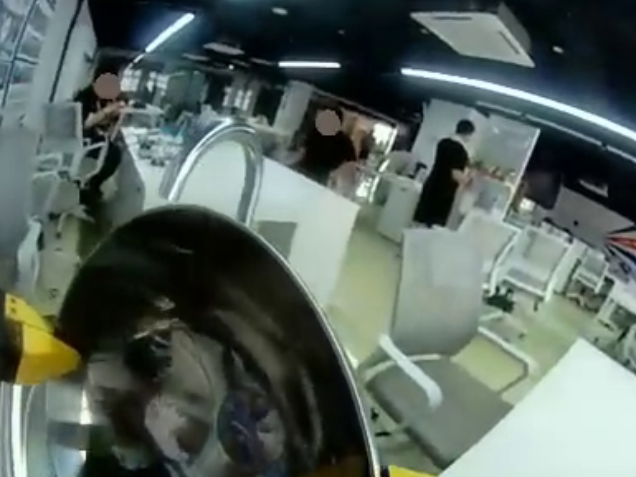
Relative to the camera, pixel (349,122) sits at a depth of 5.0 metres.
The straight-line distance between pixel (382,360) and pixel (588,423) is 0.7 metres.
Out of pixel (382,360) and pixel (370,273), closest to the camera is pixel (382,360).
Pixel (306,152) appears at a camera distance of 5.3 metres.
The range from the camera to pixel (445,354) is 1.2 metres.
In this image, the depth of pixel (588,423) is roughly 0.5 metres.
